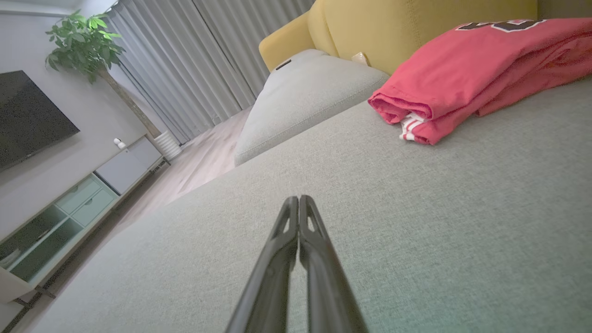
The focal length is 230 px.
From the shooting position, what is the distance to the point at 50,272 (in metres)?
1.52

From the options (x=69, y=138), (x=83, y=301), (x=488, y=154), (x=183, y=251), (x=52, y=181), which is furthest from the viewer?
(x=69, y=138)

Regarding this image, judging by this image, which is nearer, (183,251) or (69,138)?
(183,251)

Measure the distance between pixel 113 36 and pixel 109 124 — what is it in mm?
1271

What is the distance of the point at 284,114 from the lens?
0.73 meters

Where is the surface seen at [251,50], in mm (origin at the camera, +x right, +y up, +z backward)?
(-674, 2024, -3396)

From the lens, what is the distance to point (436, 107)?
0.709 feet

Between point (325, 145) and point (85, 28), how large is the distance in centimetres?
372.3

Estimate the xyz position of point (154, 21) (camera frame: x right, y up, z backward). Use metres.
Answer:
(-2.019, 2.336, -3.144)

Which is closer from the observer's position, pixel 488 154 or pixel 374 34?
pixel 488 154

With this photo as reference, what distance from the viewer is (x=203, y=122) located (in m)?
3.95

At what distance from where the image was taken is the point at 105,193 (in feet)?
6.89

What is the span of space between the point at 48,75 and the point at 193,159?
1795 millimetres

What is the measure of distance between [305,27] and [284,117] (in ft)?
7.62

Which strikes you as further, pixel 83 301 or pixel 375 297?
pixel 83 301

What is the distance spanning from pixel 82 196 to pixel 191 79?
245.5 cm

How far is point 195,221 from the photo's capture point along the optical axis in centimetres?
35.6

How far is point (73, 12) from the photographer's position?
107.87 inches

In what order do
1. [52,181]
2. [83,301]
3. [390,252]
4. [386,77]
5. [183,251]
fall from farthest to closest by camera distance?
[52,181] > [386,77] > [83,301] > [183,251] > [390,252]

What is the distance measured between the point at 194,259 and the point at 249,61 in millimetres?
3812

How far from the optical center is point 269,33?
3288 mm

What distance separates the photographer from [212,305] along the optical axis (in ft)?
0.71

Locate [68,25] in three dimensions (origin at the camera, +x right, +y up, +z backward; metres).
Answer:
(-2.545, 1.790, -2.367)
